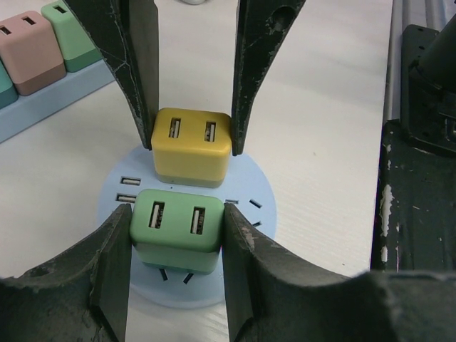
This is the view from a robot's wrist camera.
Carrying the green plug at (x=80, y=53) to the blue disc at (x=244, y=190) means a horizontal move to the right in the frame.
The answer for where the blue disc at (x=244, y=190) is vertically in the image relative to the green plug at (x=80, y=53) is down.
